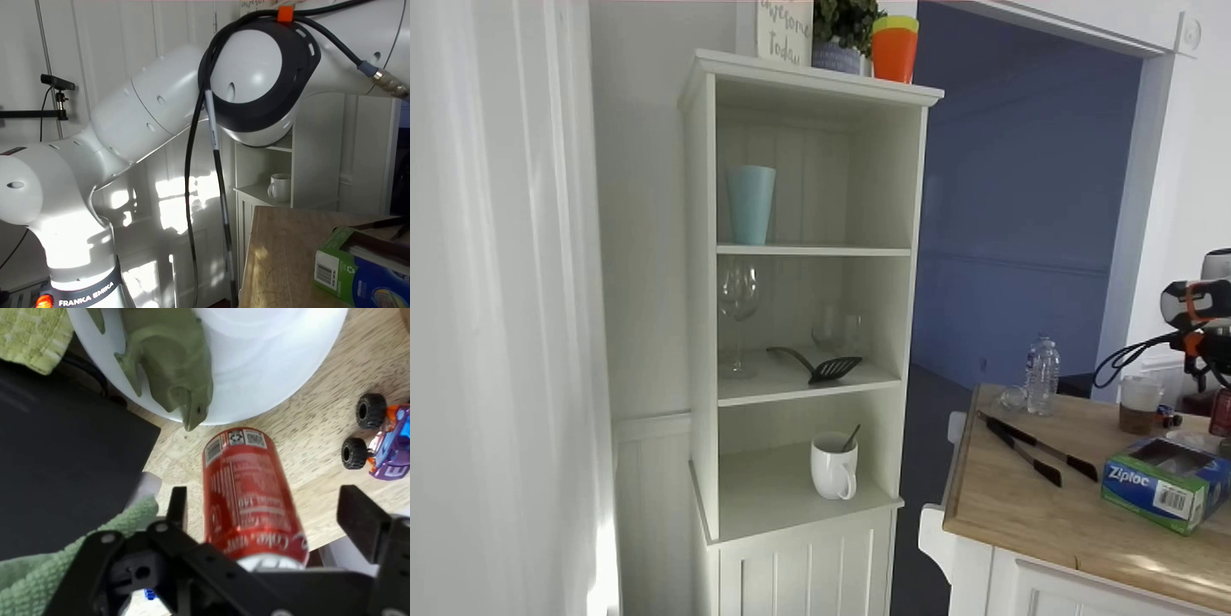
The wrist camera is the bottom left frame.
The picture puts the green toy animal near column 176, row 364 at a depth of 19 cm.
Looking through the camera, the white plate near column 270, row 389 is about 23 cm away.
The real-world distance between the toy truck near column 403, row 437 and the spot at pixel column 392, row 487 is approximately 11 cm.
Along the camera's viewing axis, the toy truck near column 403, row 437 is 23 cm out.
